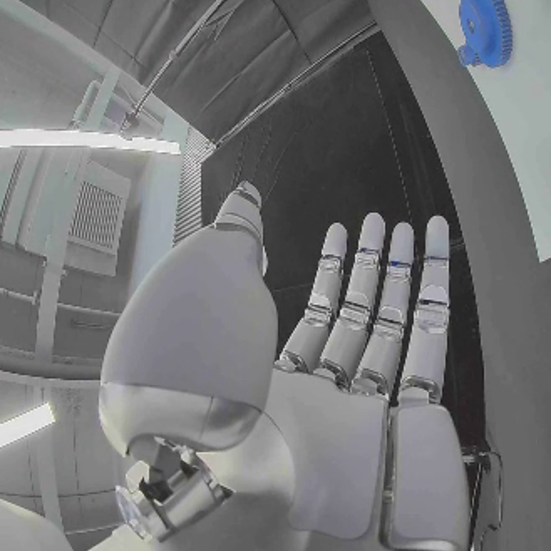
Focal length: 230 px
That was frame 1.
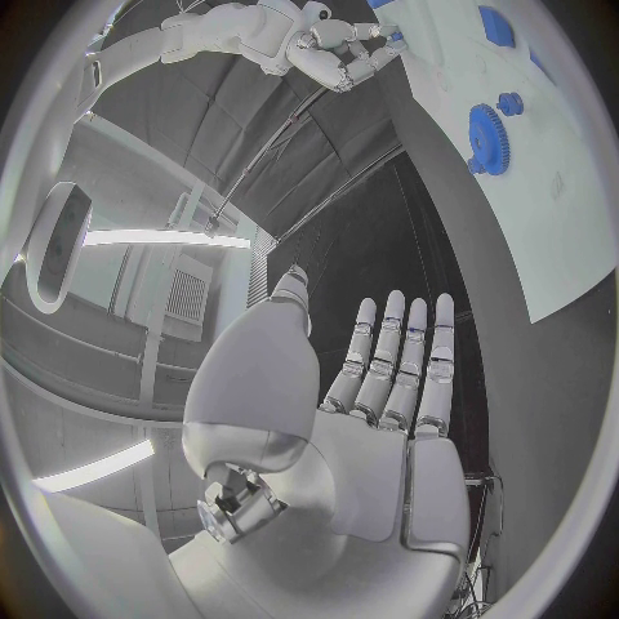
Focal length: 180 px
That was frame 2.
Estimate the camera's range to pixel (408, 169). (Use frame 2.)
0.705 m.
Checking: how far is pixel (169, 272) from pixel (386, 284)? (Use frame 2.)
2.377 m.
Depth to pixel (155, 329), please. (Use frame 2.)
1.540 m.
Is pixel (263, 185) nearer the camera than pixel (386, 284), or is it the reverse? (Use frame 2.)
Pixel (386, 284).
